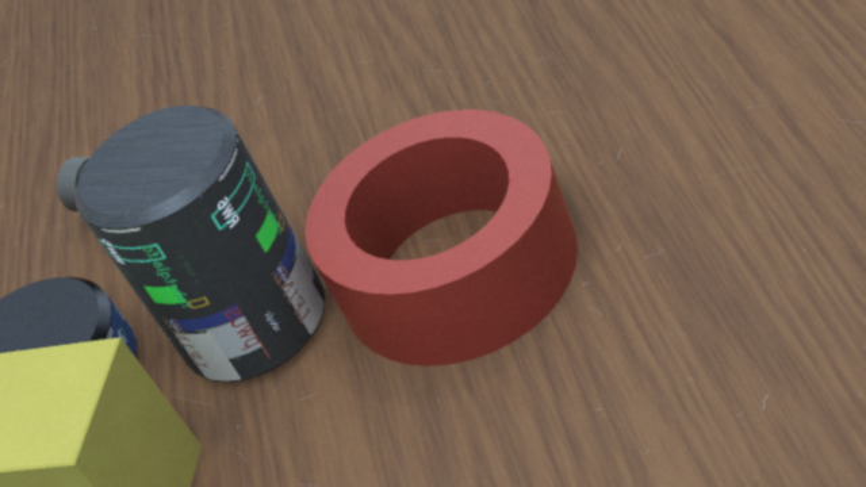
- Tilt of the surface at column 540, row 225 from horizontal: 89°
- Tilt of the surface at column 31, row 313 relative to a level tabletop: 0°
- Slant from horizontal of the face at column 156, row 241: 90°
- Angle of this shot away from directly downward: 48°
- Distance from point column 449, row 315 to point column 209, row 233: 4 in
